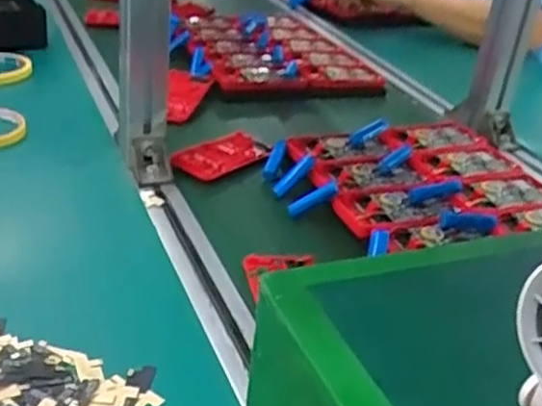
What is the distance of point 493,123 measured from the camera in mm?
826

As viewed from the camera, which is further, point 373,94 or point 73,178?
point 373,94

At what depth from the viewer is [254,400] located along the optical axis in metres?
0.418

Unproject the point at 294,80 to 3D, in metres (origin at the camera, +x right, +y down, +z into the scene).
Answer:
(0.030, -0.157, 0.888)

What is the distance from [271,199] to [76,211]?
331mm

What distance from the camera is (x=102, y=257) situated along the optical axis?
0.966 m

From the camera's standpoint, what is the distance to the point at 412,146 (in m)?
0.756

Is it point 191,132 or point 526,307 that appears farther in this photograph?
point 191,132

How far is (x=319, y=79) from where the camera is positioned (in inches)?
35.87

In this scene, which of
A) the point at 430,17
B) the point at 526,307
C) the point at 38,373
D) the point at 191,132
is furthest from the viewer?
the point at 430,17

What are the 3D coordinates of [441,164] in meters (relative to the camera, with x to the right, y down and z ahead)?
(0.178, -0.040, 0.726)

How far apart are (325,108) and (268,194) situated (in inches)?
10.72

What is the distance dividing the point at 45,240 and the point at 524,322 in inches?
30.22

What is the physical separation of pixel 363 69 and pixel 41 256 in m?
0.518

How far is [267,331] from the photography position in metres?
0.385

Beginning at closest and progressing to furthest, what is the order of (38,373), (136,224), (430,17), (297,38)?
1. (38,373)
2. (136,224)
3. (297,38)
4. (430,17)

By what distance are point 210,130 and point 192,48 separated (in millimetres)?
149

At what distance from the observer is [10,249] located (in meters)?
0.949

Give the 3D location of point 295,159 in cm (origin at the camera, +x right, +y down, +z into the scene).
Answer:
(2.5, -4.5, 71.1)

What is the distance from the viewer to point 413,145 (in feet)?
2.487

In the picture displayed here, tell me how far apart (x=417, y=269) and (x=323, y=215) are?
0.755 ft

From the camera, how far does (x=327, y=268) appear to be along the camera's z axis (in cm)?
39.5

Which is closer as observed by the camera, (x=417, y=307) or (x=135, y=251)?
(x=417, y=307)
